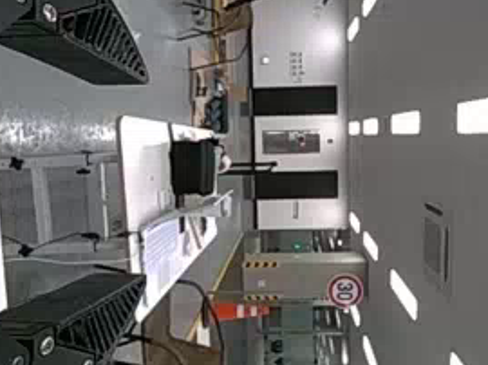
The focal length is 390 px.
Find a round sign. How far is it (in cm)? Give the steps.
Location: (346, 284)
Edge pixels: (328, 290), (362, 290)
Size in the image = 362 - 328 = 34 px
Actual size ~ 46.3 cm
Depth = focal length * actual size / size in the image = 390 * 46.3 / 34 = 531.1 cm
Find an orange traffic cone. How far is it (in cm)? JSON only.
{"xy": [232, 311], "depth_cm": 482.0}
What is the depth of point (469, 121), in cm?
337.9
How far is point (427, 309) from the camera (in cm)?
450.7
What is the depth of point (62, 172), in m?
2.02
